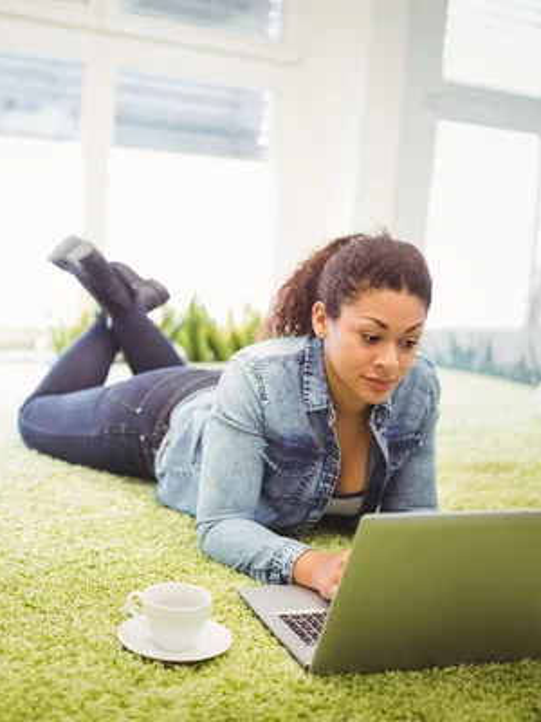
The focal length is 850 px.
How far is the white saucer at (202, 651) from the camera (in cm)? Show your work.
Edges: (116, 635), (232, 643)
Physical size: about 14.9 cm
Apparent size = sqrt((232 - 116)^2 + (643 - 635)^2) = 116 px
Depth = focal length * physical size / apparent size = 850 * 14.9 / 116 = 109.2 cm
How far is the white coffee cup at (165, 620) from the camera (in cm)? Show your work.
Edges: (129, 610), (211, 610)
Physical size: about 10.2 cm
Apparent size = 211 - 129 = 82 px
Depth = focal length * physical size / apparent size = 850 * 10.2 / 82 = 105.7 cm
